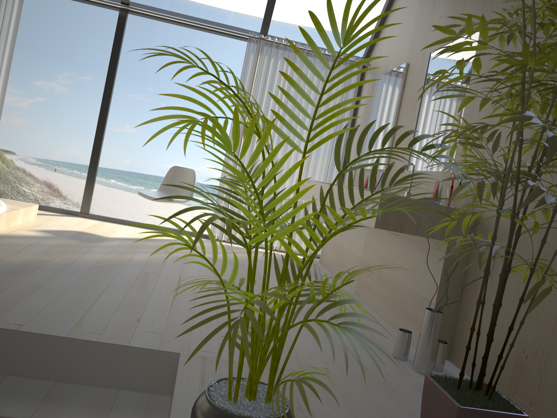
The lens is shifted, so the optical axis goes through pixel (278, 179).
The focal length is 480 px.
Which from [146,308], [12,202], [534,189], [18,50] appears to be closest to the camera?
[534,189]

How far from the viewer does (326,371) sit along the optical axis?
2.00 metres

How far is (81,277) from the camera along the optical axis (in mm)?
2658

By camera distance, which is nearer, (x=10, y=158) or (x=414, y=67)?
(x=414, y=67)

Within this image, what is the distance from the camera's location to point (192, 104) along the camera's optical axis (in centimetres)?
1488

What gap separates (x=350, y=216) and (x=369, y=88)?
3974 millimetres

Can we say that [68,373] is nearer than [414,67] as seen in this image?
Yes

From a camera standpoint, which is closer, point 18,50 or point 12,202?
point 12,202

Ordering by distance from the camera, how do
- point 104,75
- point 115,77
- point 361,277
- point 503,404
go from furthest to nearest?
point 104,75 > point 115,77 > point 361,277 > point 503,404

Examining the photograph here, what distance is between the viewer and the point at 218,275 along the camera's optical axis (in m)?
1.14

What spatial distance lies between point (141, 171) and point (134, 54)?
350 centimetres

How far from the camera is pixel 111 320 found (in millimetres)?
2094

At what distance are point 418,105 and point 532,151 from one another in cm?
142

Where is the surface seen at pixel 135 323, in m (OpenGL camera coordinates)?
(-0.63, -0.63, -2.12)

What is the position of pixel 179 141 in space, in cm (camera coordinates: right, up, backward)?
(-305, 120, -1486)

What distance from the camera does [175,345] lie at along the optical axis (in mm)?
1957

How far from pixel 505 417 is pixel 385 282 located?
1.87 meters

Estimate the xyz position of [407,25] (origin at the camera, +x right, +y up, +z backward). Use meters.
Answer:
(1.08, 1.30, -4.05)

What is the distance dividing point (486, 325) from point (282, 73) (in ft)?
5.86

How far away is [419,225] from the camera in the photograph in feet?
7.96

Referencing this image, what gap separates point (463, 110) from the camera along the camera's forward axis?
284 centimetres

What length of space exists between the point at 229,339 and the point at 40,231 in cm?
302

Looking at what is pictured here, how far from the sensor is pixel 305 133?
489 cm
